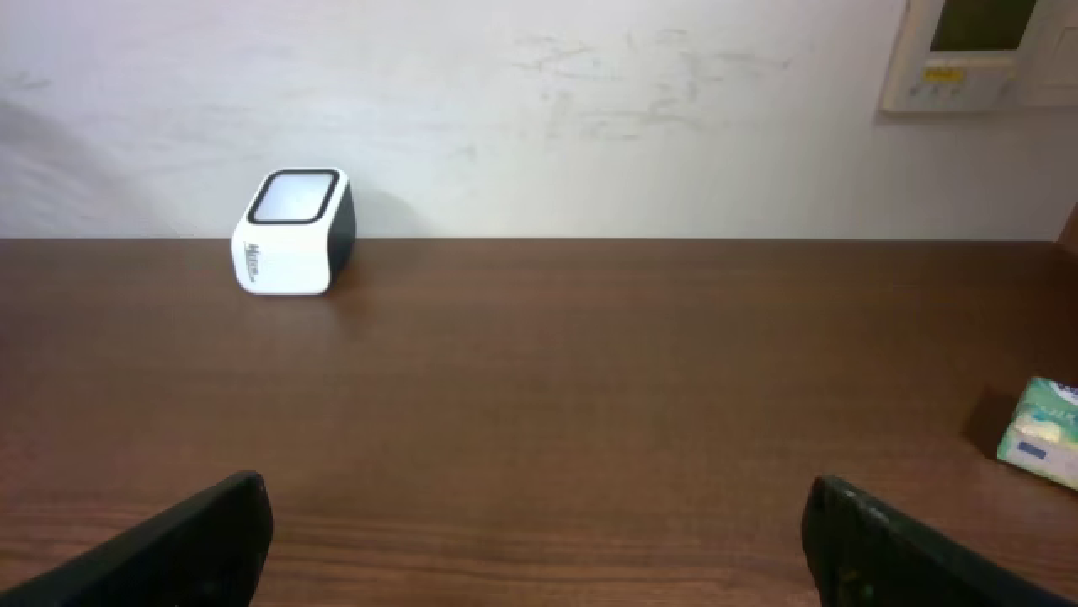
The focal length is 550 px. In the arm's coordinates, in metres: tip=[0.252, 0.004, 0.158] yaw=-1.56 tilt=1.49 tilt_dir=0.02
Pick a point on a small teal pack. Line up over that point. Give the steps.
Small teal pack: at (1038, 445)
Where the gripper would land: below the image
Error right in the image ≈ 0.286 m
Error up in the image ≈ 0.169 m
Image right, in the arm's axes = (cos(yaw), sin(yaw)) = (cos(-1.56), sin(-1.56)) = (0.011, -1.000)
Image up, in the arm's axes = (-sin(yaw), cos(yaw)) = (1.000, 0.011)
Move = error right × image right + error up × image up = 0.286 × (0.011, -1.000) + 0.169 × (1.000, 0.011) = (0.172, -0.284) m
New position = tip + move = (0.252, 0.004) + (0.172, -0.284) = (0.424, -0.280) m
Length of the move = √(0.172² + (-0.284)²) = 0.332 m
Lined up before moving (within 0.02 m)? 0.332 ≥ 0.02, so no
